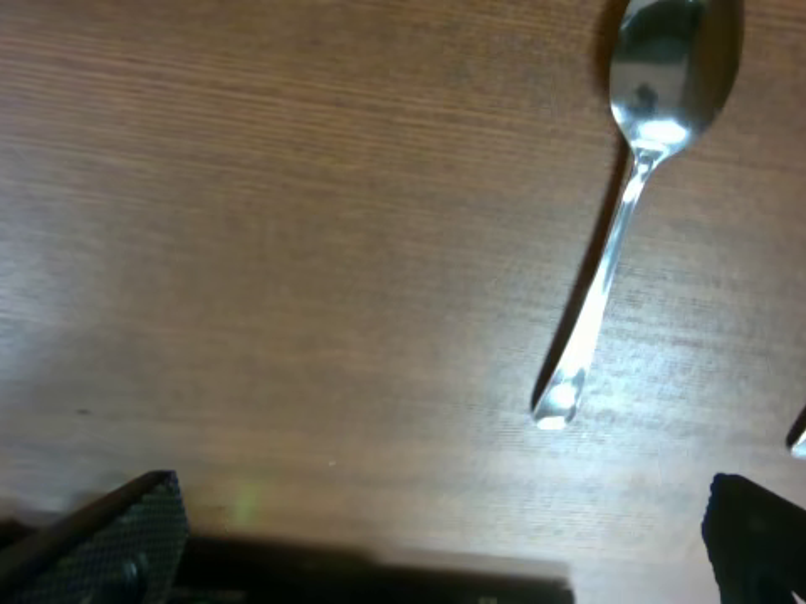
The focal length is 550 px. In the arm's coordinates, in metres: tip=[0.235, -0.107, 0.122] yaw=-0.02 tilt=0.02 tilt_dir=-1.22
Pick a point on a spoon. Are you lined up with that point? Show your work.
Spoon: pixel (675, 56)
Going straight down, the gripper lands at: (438, 242)
Error right in the picture ~ 0.078 m
Error up in the picture ~ 0.068 m
Picture right, in the arm's axes = (cos(yaw), sin(yaw)) = (cos(-0.02), sin(-0.02)) = (1.000, -0.020)
Picture up, in the arm's axes = (-sin(yaw), cos(yaw)) = (0.020, 1.000)
Move = error right * picture right + error up * picture up = 0.078 * (1.000, -0.020) + 0.068 * (0.020, 1.000) = (0.079, 0.066) m
New position = tip + move = (0.235, -0.107) + (0.079, 0.066) = (0.314, -0.041) m
Length of the move = sqrt(0.079**2 + 0.066**2) = 0.103 m
Lined up (within 0.02 m)? 0.103 >= 0.02, so no
